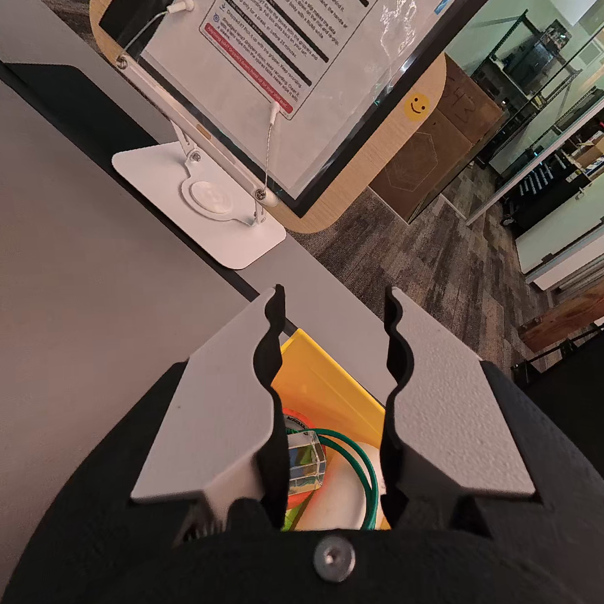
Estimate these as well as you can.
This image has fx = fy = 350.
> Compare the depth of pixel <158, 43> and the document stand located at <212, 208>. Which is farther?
document stand located at <212, 208>
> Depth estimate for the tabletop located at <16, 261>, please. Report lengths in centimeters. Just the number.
36.5
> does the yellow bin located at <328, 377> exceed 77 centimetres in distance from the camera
No.
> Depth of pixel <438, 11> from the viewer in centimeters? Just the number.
31.8
